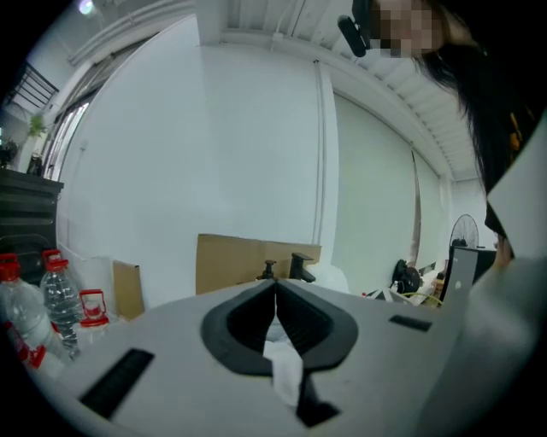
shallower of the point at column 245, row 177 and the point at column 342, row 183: point at column 245, row 177
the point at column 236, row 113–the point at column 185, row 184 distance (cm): 48.4
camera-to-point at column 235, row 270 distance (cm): 55.3
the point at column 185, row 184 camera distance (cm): 53.9
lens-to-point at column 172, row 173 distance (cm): 52.5
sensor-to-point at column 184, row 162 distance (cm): 53.9
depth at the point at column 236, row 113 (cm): 60.0
